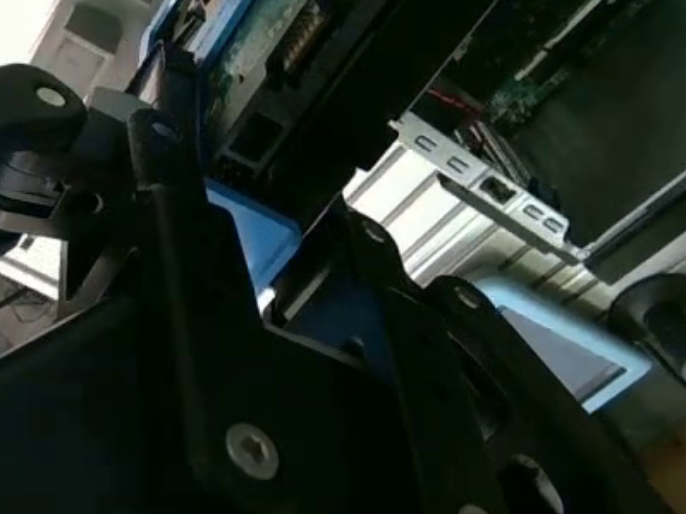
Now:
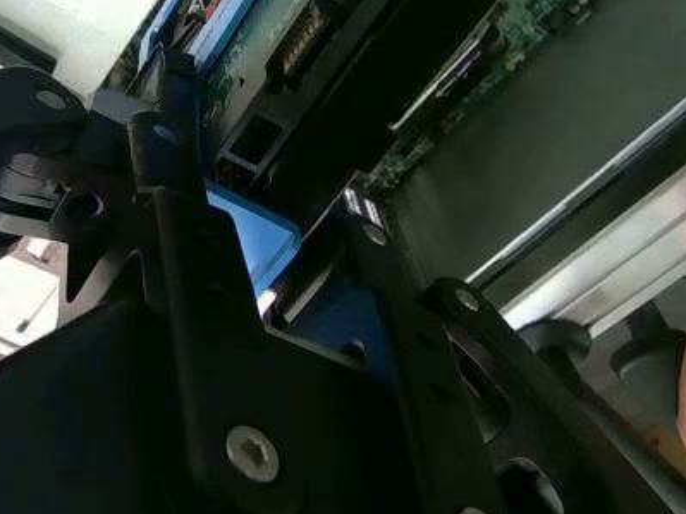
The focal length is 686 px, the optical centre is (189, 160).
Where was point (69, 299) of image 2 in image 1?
on the gripper
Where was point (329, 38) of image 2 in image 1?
moved
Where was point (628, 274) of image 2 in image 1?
out of view
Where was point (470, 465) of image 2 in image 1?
on the gripper
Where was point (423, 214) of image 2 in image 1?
[570, 142]
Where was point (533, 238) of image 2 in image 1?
out of view
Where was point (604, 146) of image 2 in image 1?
out of view
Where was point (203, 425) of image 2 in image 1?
on the gripper
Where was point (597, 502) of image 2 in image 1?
on the gripper
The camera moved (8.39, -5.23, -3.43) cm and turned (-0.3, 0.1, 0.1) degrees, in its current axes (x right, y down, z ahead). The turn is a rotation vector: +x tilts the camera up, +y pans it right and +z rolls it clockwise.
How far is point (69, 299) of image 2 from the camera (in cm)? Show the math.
In image 1: it moves with the camera, so can't triangulate
Depth by eye ≈ 10.4 cm
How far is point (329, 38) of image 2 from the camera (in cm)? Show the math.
In image 1: it moved, so can't triangulate
Depth by eye ≈ 12.0 cm
